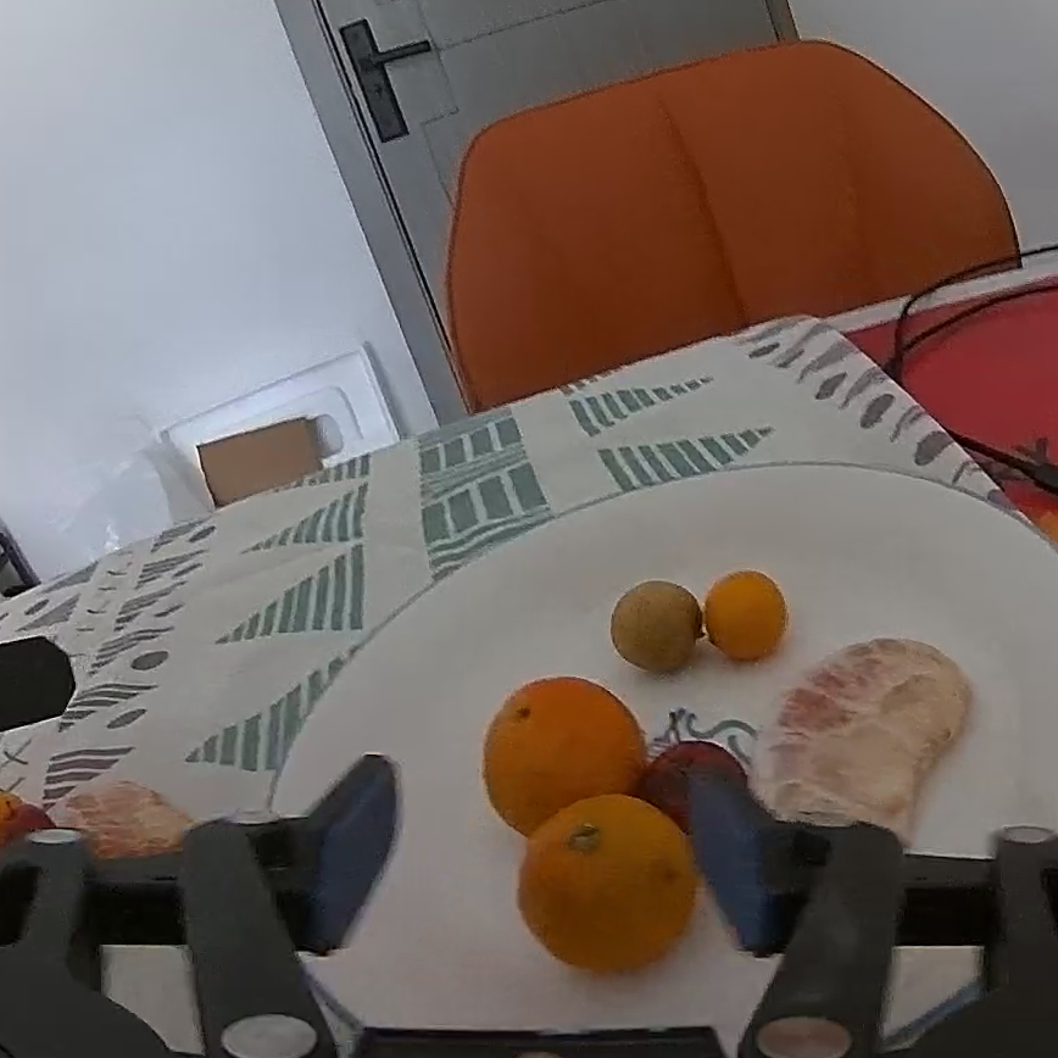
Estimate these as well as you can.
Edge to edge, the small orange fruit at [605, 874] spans 0.036 m.
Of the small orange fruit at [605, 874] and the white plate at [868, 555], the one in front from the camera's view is the small orange fruit.
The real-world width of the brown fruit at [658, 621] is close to 0.024 m.
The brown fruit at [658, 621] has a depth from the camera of 0.244 m.
